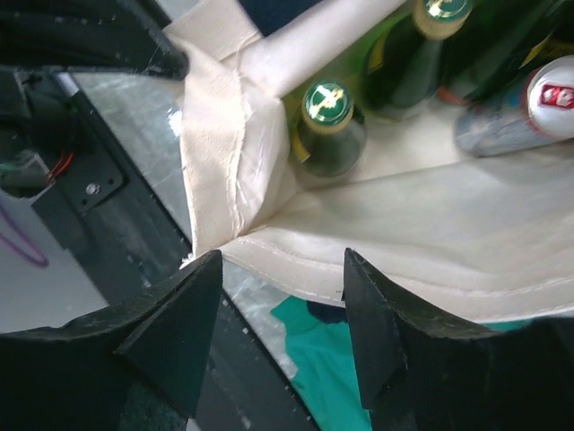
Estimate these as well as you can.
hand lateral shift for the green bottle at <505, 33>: right by 14.8 cm
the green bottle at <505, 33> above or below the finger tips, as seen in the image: above
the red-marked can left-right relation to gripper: right
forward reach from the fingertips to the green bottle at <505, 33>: 16.5 cm
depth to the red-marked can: 23.2 cm
